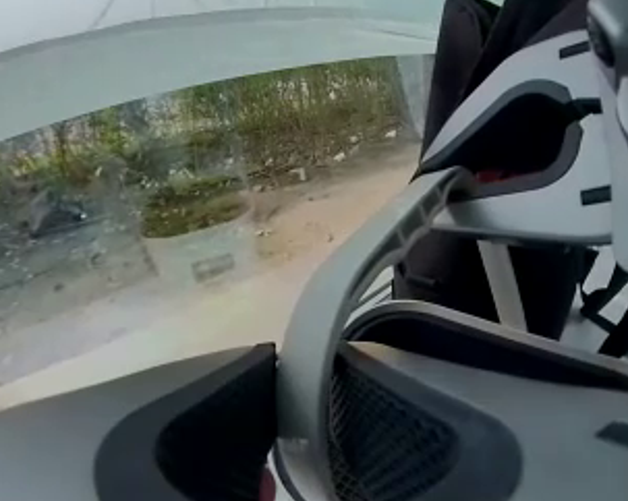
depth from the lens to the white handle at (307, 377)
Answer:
9.4 centimeters
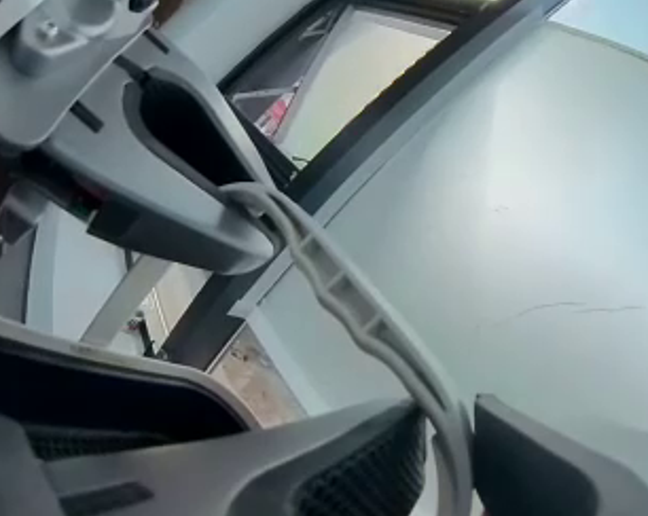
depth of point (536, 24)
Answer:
70.0 centimeters
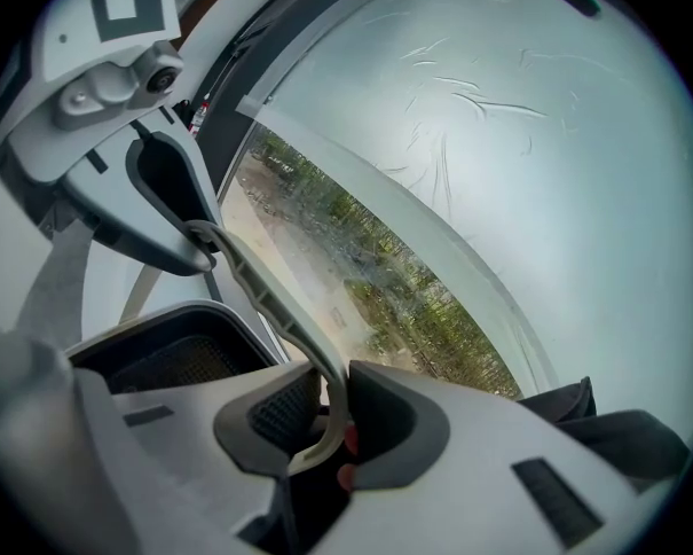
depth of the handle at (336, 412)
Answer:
8.8 centimeters
